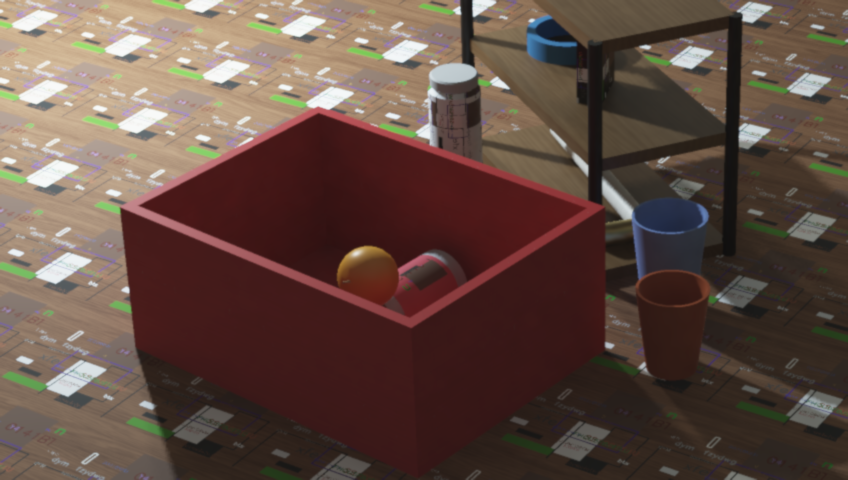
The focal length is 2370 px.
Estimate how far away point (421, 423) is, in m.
2.269
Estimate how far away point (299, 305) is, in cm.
230.9
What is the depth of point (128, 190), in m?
2.847
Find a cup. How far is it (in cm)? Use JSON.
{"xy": [669, 235], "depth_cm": 246.8}
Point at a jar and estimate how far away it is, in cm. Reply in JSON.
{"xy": [456, 110], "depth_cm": 272.9}
